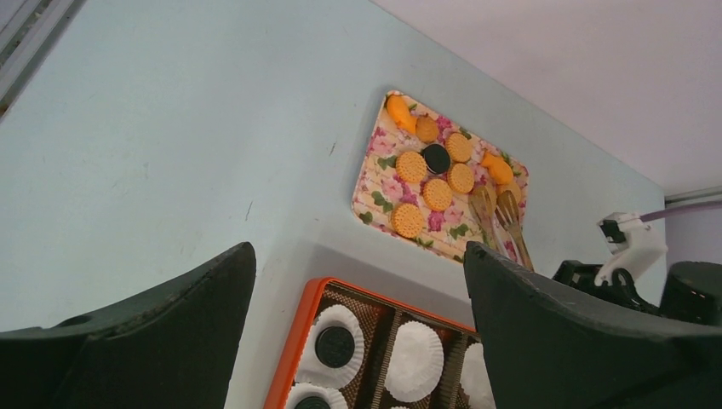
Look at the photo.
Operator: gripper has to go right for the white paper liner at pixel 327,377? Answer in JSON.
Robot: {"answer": false}
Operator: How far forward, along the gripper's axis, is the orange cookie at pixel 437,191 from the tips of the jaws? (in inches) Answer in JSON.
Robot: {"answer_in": 10.9}
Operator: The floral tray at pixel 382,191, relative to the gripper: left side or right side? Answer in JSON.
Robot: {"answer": "right"}
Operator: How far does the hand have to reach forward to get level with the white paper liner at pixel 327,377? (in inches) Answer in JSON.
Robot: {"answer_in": 1.3}
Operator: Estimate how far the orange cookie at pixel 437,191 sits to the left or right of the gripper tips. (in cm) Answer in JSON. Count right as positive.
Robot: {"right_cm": 11.1}
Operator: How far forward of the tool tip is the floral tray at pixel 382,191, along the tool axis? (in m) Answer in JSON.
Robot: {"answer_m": 0.259}
